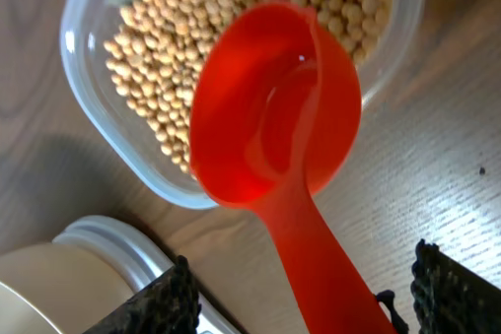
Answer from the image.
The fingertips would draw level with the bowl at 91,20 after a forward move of 3.6 inches.
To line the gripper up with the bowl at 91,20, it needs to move 3.8 inches left.
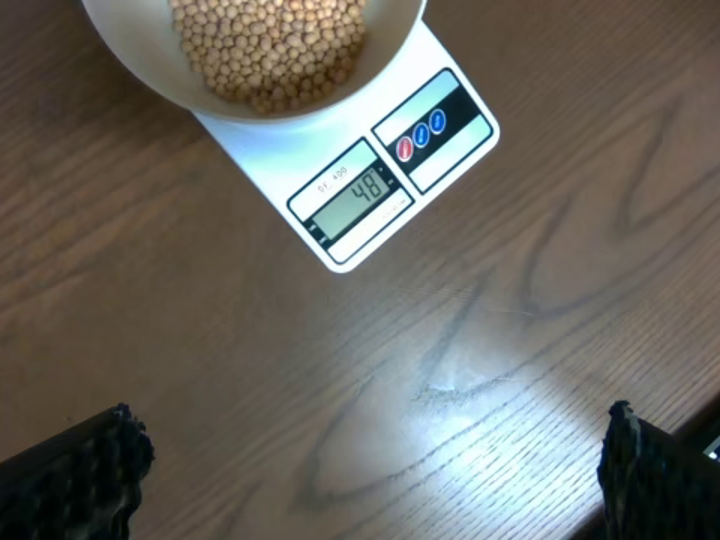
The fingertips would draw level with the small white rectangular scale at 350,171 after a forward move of 9.5 inches.
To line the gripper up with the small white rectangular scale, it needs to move 0.7 inches left.
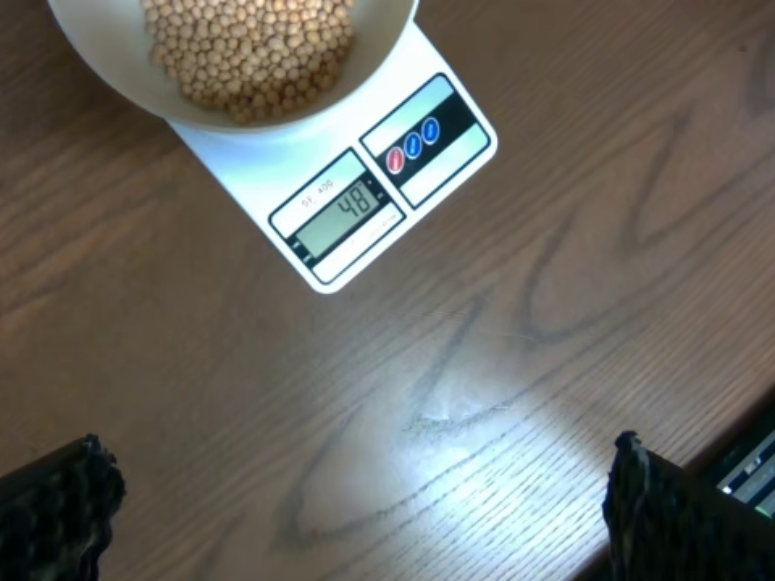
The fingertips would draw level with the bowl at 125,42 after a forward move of 8.6 inches.
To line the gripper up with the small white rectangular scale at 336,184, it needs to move 0.7 inches left.
